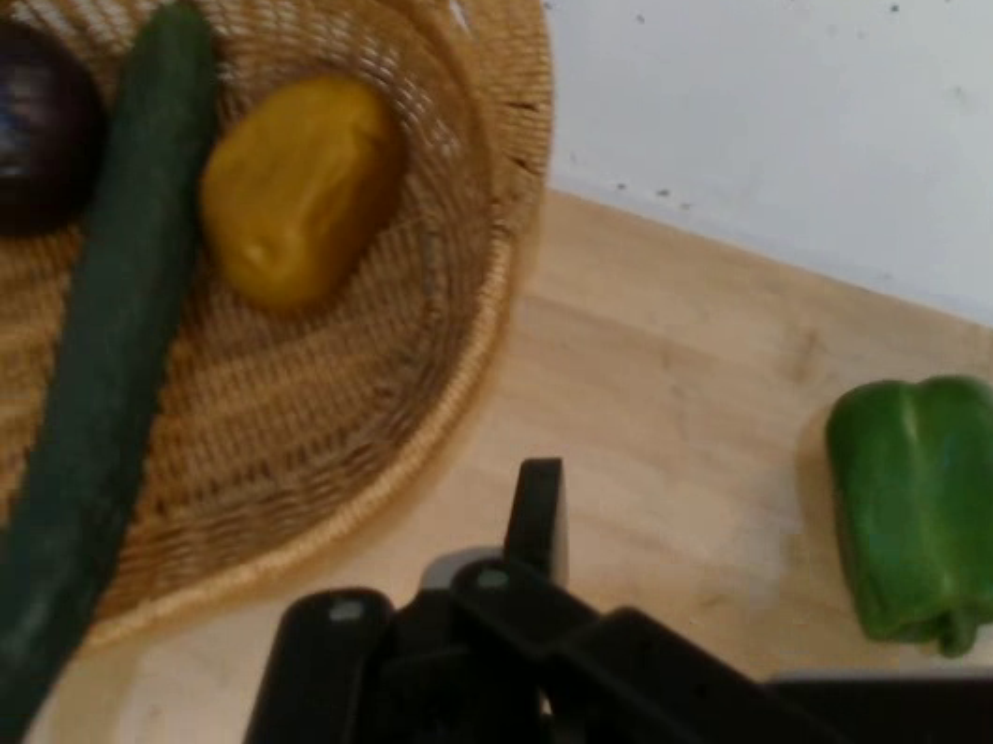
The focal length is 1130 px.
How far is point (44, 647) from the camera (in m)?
0.336
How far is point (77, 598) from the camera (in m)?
0.347
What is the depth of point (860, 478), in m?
0.353
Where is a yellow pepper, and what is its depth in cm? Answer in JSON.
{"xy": [300, 186], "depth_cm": 40.5}
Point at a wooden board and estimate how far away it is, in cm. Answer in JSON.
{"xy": [656, 409], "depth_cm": 42.7}
